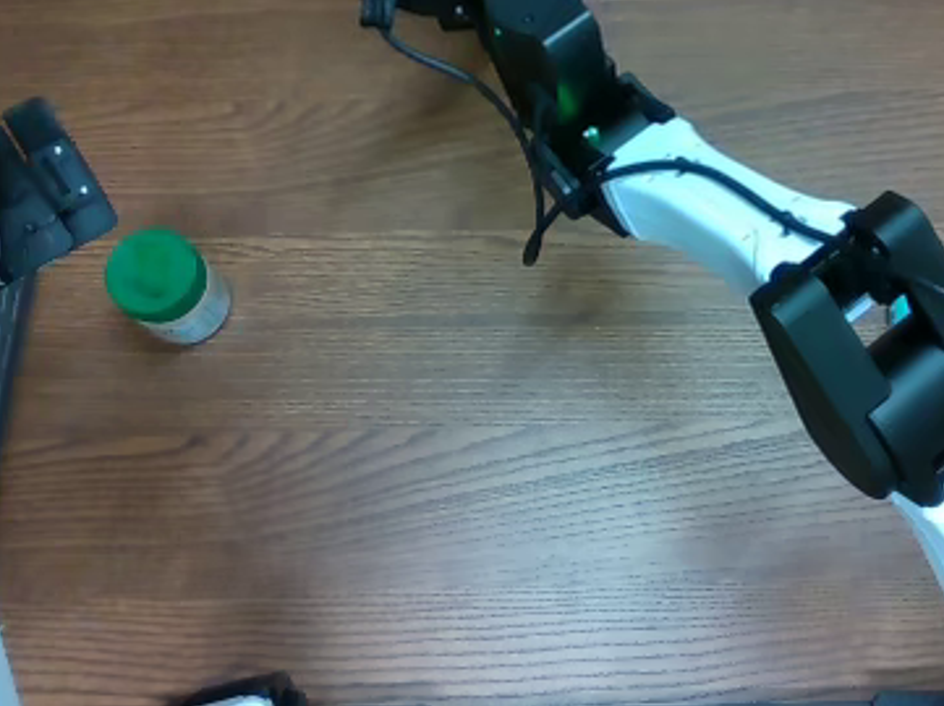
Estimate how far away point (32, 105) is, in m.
0.55
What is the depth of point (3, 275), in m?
0.52
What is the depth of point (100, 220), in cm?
55.6
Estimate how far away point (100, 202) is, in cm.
55.5
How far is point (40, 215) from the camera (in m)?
0.53
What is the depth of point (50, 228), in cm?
53.0
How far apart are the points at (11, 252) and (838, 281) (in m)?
0.38
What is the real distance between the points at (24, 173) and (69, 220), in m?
0.03
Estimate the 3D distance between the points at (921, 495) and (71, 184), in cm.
42.5
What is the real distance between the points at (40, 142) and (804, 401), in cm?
38.1
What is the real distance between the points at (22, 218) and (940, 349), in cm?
42.5
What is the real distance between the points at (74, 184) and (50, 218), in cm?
2.7
